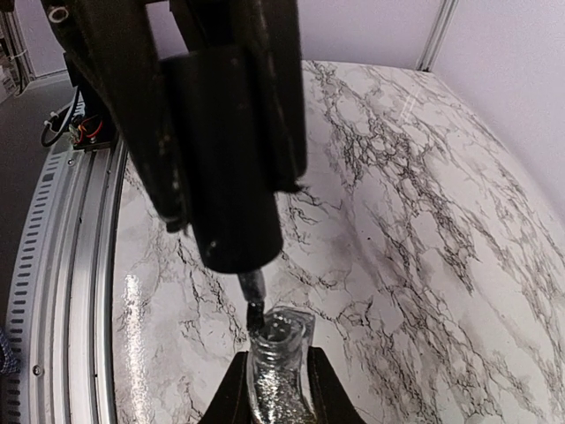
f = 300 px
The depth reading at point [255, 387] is 7.0 centimetres.
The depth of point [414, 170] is 42.0 centimetres.
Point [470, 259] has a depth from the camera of 33.0 centimetres.
